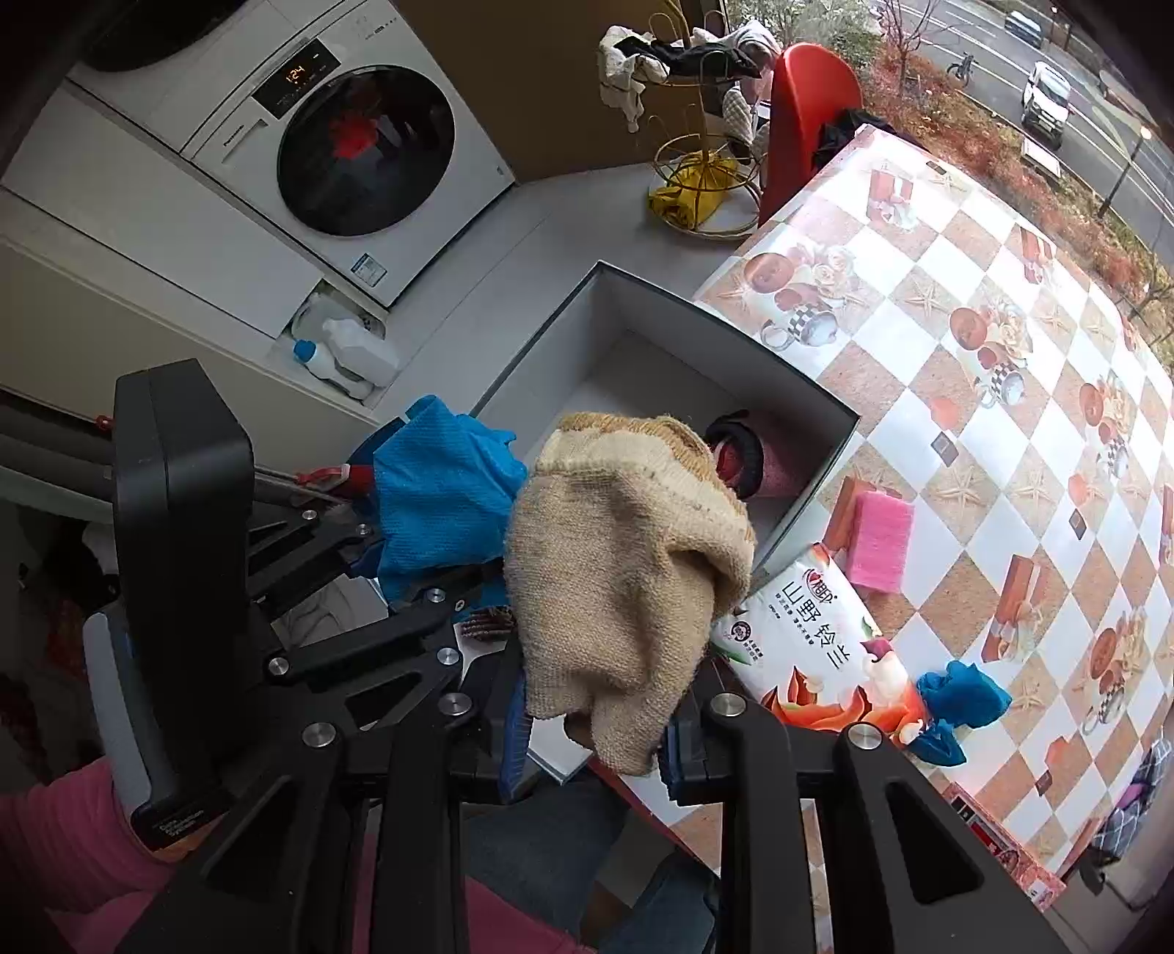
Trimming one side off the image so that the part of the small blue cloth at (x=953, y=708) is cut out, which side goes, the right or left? right
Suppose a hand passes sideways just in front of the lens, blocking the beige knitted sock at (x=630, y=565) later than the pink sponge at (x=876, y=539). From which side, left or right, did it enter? right
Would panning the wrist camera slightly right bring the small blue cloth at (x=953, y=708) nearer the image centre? yes
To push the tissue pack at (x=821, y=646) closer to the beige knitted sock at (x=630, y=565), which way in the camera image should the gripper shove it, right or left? left
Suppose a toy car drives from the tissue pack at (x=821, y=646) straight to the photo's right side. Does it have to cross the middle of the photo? no
